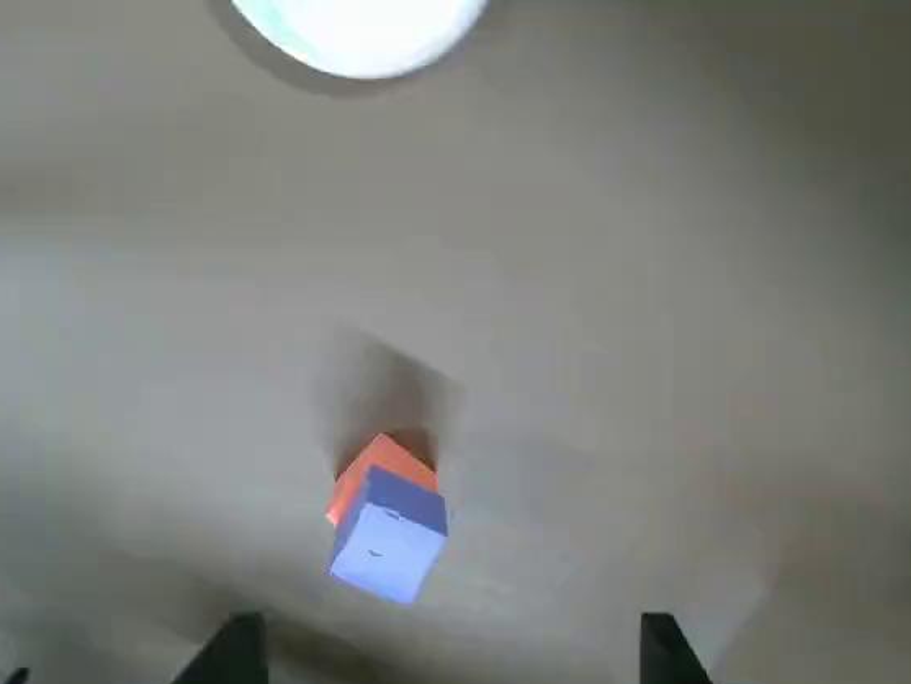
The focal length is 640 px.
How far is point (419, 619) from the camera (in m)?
0.575
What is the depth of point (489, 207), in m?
0.474
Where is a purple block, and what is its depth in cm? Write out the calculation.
Location: (388, 532)
Opposite edges: (365, 587), (416, 485)
Apparent size = sqrt((416 - 365)**2 + (587 - 485)**2) = 114 px
Real size ~ 7.7 cm
Distance = focal length * real size / apparent size = 640 * 7.7 / 114 = 43.2 cm
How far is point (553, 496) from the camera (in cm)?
55.3
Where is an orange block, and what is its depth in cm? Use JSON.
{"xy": [378, 467], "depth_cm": 45.8}
